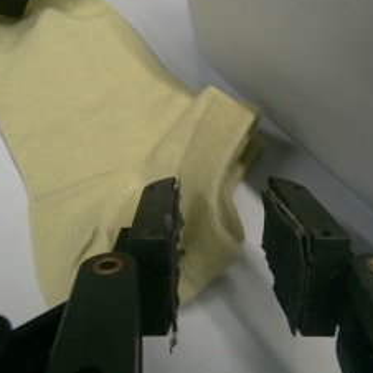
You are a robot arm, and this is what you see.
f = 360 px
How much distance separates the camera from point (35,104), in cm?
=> The z-distance from the camera to point (35,104) is 17 cm.
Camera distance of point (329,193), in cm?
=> From the viewpoint of this photo, point (329,193) is 14 cm away.
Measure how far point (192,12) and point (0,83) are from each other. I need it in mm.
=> The actual distance between point (192,12) and point (0,83) is close to 100 mm.
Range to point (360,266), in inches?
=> The distance from the camera to point (360,266) is 3 in.
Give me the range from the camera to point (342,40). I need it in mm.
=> Relative to the camera, point (342,40) sits at a depth of 93 mm.
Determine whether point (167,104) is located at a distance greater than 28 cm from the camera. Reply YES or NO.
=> NO
